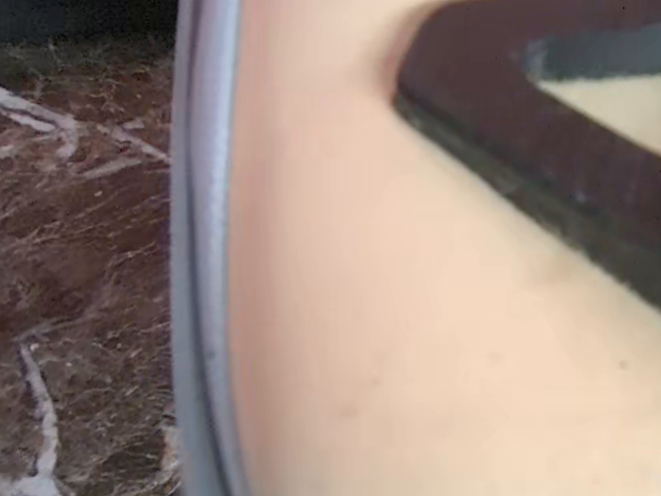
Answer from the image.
| point <29, 111> depth estimate | 32cm. |
| measured depth of point <145, 278> | 30cm. |
| point <209, 63> observed depth | 10cm. |
| estimated 3D distance, point <84, 352> to point <352, 167> | 22cm. |
| point-to-point distance point <145, 278>–point <249, 204> | 22cm. |
